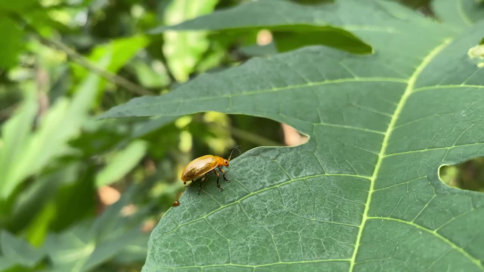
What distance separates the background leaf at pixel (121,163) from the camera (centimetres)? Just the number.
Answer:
28.8
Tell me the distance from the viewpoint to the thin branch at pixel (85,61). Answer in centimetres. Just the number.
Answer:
25.4
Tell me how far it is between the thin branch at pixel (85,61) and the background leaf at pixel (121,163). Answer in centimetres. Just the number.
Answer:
6.5
